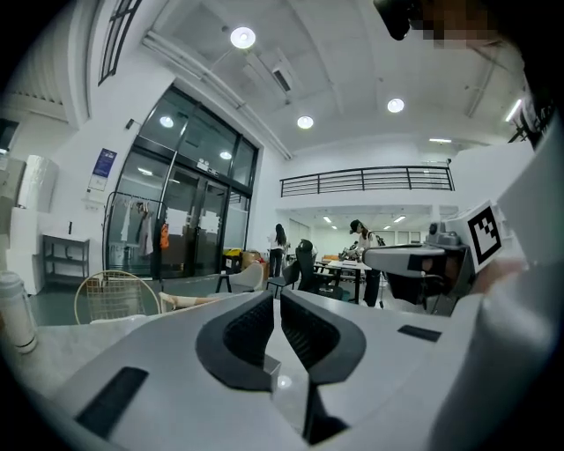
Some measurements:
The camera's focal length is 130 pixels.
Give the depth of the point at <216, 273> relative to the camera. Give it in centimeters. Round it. roughly 325 cm
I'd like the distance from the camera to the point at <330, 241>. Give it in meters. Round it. roughly 6.90 m
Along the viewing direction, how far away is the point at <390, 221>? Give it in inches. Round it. roughly 189 in
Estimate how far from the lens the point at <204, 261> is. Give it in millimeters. roughly 2982 mm
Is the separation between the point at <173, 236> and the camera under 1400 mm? no
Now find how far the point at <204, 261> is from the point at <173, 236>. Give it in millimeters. roughly 989 mm
